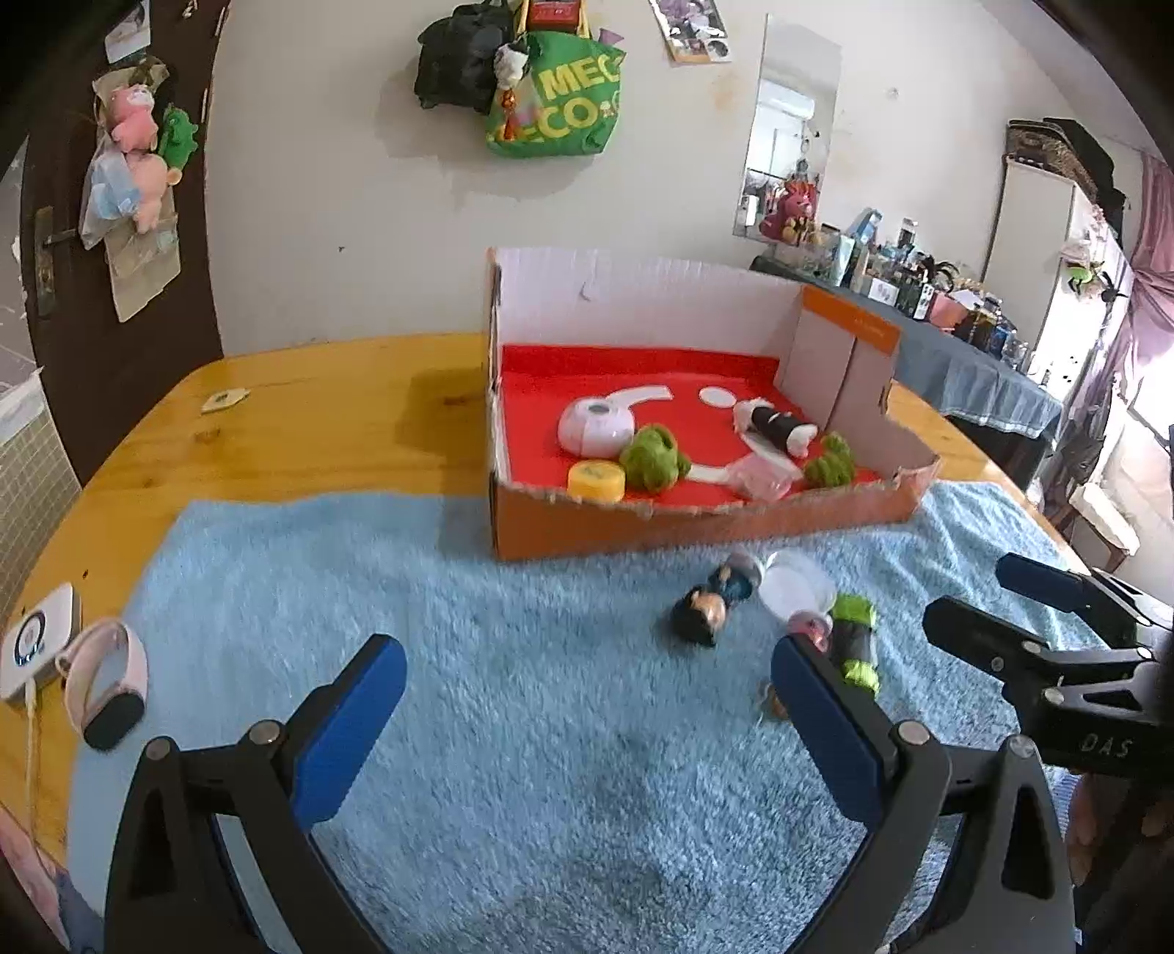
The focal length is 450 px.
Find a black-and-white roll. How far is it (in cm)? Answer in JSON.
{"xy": [778, 426], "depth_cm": 30.8}
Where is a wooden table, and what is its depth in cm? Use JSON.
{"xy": [309, 419], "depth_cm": 30.6}
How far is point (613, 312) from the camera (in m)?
0.35
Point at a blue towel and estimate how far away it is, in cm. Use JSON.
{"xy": [514, 698], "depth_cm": 16.0}
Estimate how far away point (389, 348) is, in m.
0.42
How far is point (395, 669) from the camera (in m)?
0.10
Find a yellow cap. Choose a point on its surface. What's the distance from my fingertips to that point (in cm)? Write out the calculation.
Where the fingertips would meet: pixel (587, 626), depth ≈ 13.1 cm
Yellow cap: pixel (596, 481), depth ≈ 23.4 cm
Forward = object depth - fingertip depth = 23.4 - 13.1 = 10.3 cm
Right of the fingertips ≈ 0.5 cm
Down from the fingertips ≈ -4.9 cm
Distance = √(forward² + right² + down²) = √(10.3² + 0.5² + (-4.9)²) = 11.4 cm
